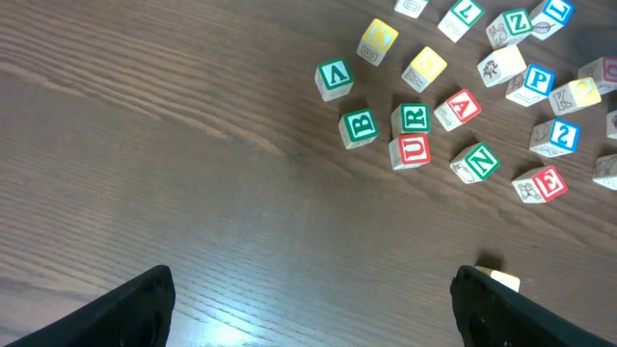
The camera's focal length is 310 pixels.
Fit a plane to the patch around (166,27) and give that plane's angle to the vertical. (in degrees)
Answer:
90°.
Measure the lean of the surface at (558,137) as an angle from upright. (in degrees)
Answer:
87°.
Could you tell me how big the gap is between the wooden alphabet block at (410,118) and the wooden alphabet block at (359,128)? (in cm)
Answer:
2.4 centimetres.
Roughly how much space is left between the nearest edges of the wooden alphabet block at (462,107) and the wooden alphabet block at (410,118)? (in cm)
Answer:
1.9 centimetres.
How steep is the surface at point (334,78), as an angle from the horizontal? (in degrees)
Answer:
2°.
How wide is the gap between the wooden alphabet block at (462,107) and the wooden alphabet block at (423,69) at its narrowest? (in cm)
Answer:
2.5 centimetres.
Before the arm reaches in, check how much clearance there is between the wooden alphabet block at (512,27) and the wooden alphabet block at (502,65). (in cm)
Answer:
1.1 centimetres.
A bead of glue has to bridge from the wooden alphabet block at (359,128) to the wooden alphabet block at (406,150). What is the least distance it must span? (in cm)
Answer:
1.8 centimetres.
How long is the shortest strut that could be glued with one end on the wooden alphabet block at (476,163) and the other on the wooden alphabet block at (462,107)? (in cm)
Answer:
2.4 centimetres.
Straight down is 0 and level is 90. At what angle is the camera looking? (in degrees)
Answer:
10°.
